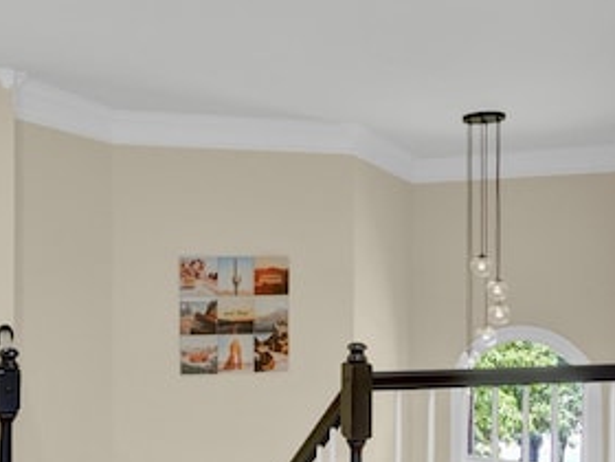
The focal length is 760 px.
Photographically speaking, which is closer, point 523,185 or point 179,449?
point 179,449

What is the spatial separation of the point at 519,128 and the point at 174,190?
2.82 metres

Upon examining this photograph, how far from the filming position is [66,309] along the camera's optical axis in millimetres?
4988

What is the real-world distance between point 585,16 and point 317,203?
8.90 ft

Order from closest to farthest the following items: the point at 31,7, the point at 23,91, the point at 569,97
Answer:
the point at 31,7
the point at 23,91
the point at 569,97

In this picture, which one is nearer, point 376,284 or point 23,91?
point 23,91

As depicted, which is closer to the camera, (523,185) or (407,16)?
(407,16)

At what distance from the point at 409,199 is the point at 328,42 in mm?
3660

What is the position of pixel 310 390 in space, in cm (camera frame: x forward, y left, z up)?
(605, -1, -128)

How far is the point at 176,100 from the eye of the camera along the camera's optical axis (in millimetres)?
5256

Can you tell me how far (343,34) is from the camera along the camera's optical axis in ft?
13.3

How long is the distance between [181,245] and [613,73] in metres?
3.07

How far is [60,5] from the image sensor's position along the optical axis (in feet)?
11.5

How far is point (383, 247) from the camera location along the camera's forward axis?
22.8 ft

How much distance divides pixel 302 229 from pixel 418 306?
197cm

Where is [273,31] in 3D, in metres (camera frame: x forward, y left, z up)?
(3.98, 0.19, 1.02)

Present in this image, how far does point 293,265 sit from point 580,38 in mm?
2699

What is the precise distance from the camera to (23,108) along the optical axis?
466cm

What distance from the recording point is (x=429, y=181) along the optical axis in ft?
25.2

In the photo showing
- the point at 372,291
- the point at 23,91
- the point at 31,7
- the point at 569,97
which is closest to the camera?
the point at 31,7

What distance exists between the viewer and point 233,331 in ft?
19.2

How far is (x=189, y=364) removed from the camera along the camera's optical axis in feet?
18.7

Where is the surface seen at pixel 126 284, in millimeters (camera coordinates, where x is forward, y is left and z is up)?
(5497, 1352, -400)
